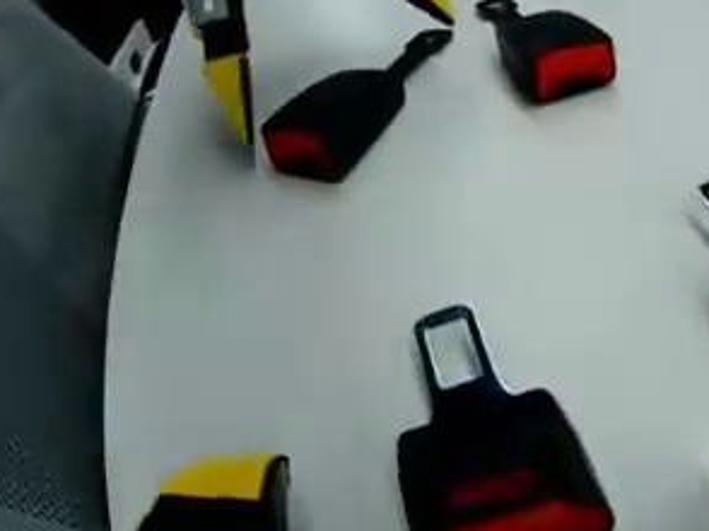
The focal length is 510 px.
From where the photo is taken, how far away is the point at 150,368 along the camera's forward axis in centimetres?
21.6

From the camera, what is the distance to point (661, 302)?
149 mm

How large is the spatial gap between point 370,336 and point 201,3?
209 mm

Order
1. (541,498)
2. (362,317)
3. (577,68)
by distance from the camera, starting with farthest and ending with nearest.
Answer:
(577,68), (362,317), (541,498)

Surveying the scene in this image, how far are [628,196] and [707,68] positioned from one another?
0.122m

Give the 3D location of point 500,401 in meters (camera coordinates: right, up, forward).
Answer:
(0.038, -0.037, 0.130)

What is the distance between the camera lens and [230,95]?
268mm

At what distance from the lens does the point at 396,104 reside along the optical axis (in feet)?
0.877

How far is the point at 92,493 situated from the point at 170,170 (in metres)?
0.205

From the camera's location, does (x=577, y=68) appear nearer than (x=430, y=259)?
No

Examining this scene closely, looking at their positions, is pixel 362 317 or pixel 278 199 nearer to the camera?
pixel 362 317

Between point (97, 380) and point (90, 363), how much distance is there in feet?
0.035

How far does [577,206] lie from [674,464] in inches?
4.35

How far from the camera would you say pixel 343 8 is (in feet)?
1.406

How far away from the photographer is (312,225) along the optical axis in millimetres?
236

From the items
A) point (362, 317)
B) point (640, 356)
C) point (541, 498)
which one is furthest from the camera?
point (362, 317)

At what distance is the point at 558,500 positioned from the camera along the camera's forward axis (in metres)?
0.102

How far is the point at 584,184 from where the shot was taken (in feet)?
0.640

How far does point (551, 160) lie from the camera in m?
0.211

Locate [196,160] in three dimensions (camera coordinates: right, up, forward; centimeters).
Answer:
(-10.6, 6.6, 32.0)

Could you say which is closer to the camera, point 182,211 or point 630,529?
point 630,529

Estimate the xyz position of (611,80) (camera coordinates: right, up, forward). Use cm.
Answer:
(12.9, 9.6, 22.6)

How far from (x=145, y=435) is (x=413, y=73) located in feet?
0.819
